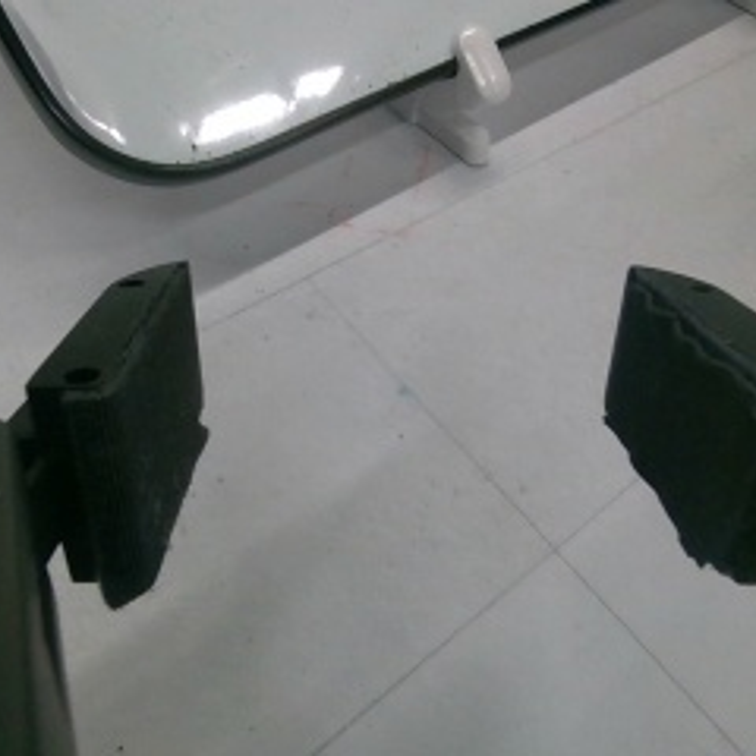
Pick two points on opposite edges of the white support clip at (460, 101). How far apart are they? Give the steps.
Physical span ~ 3.3 cm
Edges: (436, 137), (496, 52)
Apparent span = sqrt((496 - 436)**2 + (137 - 52)**2) = 104 px
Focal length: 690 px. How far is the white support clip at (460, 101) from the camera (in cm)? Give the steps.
Depth = focal length * physical span / apparent span = 690 * 3.3 / 104 = 21.9 cm
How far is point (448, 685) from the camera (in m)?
0.129
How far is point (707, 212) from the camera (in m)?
0.213
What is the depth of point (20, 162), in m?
0.201
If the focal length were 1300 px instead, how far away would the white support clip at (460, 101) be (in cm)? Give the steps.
Depth = focal length * physical span / apparent span = 1300 * 3.3 / 104 = 41.2 cm
